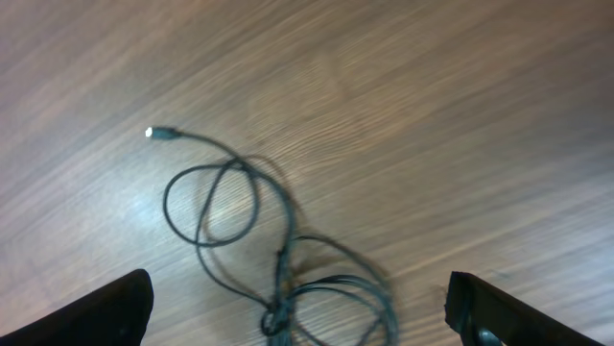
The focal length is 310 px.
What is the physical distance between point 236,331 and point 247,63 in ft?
0.920

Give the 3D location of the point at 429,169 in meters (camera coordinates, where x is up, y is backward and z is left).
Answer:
(0.002, -0.282, -0.114)

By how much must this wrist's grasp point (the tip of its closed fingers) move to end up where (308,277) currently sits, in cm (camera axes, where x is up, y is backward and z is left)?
(-7.0, -21.8, -0.5)

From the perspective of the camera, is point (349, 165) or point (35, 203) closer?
point (349, 165)

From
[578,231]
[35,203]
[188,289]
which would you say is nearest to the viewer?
[578,231]

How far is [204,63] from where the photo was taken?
1.056 ft

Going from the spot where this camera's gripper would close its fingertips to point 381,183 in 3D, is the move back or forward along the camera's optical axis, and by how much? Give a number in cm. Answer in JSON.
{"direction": "forward", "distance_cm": 19.7}

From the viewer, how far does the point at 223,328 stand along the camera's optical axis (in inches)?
13.22

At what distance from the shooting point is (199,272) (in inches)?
13.31

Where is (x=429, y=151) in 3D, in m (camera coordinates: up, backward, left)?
(0.019, -0.281, -0.114)

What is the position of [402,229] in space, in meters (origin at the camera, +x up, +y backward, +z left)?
(-0.053, -0.290, -0.092)

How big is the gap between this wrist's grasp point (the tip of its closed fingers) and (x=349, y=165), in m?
0.211

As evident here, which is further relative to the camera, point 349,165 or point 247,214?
point 247,214

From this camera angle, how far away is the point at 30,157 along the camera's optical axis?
37.8cm

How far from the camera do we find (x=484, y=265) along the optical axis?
10.92 inches

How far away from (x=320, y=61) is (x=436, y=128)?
0.124 meters

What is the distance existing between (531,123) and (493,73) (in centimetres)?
5.3

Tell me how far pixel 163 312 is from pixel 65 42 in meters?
0.330

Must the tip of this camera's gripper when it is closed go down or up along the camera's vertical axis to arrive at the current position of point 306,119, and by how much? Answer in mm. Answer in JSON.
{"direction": "up", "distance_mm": 86}

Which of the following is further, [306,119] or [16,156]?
[16,156]

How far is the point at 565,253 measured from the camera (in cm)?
26.3

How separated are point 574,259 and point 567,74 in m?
0.156

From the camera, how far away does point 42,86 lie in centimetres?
36.7

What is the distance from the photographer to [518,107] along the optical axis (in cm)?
26.4

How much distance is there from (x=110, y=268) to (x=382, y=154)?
0.334 m

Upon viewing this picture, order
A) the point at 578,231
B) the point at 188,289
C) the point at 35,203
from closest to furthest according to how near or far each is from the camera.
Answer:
the point at 578,231 → the point at 188,289 → the point at 35,203

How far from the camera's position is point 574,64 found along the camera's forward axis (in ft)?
0.832
